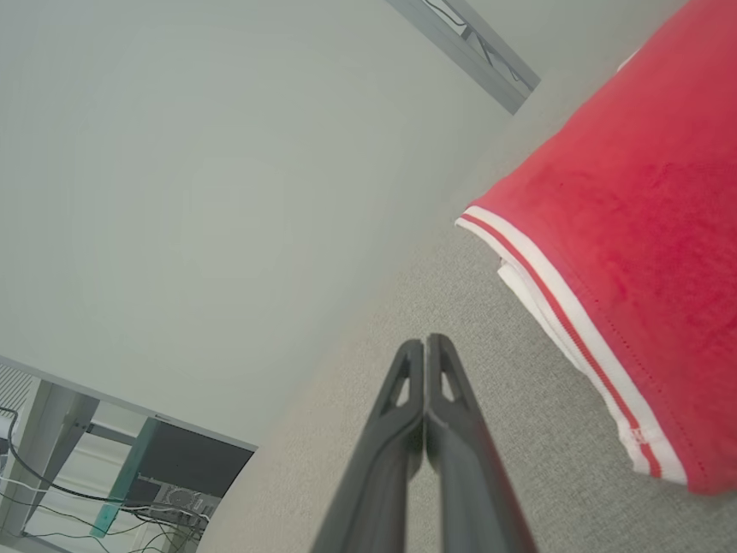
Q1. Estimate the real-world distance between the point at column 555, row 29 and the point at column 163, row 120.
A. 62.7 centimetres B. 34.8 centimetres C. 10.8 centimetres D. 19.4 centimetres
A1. A. 62.7 centimetres

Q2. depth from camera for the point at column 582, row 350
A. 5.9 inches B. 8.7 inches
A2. A. 5.9 inches

